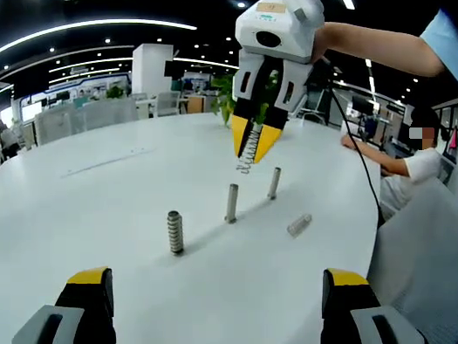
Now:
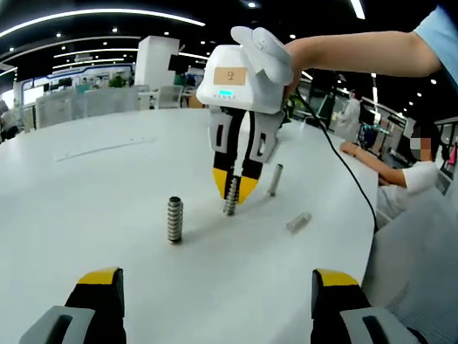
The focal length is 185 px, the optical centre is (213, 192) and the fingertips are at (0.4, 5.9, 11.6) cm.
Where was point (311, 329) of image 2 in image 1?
[322, 329]
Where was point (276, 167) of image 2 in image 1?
[275, 170]
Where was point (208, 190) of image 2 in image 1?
[208, 199]
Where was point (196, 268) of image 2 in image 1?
[199, 277]
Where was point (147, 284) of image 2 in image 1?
[152, 294]
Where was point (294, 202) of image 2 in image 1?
[295, 204]
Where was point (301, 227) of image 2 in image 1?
[302, 229]
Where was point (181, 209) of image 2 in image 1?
[180, 222]
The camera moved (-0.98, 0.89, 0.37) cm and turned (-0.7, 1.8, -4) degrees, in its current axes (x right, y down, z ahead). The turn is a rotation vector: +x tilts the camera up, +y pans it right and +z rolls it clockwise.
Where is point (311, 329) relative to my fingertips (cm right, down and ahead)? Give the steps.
In image 1: (322, 329)
Lens distortion: too large to triangulate
Depth by eye ≈ 12.1 cm
Right of the camera ≈ 9.3 cm
Down from the camera ≈ 13.1 cm
Offset = (right, down, depth) - fingertips = (9.3, 13.1, 12.1) - (0.4, 5.9, 11.6) = (8.9, 7.2, 0.5) cm
If I closed now, would that point be between the fingertips? no
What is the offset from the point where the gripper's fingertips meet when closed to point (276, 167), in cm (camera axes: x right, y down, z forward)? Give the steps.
In image 1: (275, 170)
Lens distortion: small
With the camera's turn undone = (275, 170) rotated by (0.7, -1.8, 4) degrees = (270, 172)
Shift in x = 270 - 276 = -6 px, too small to triangulate
Depth by eye ≈ 29.6 cm
Right of the camera ≈ 10.6 cm
Down from the camera ≈ -4.2 cm
Offset = (right, down, depth) - fingertips = (10.6, -4.2, 29.6) - (0.4, 5.9, 11.6) = (10.2, -10.1, 18.0) cm
If I closed now, would that point be between the fingertips? no
